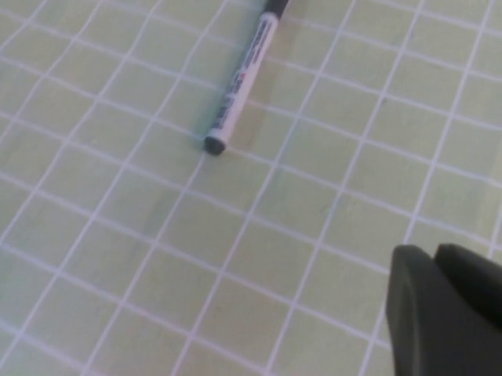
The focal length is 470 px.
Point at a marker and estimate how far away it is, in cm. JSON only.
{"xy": [218, 136], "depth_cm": 31.8}
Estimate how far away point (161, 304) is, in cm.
28.8
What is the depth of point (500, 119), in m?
0.321
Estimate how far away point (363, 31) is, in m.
0.359
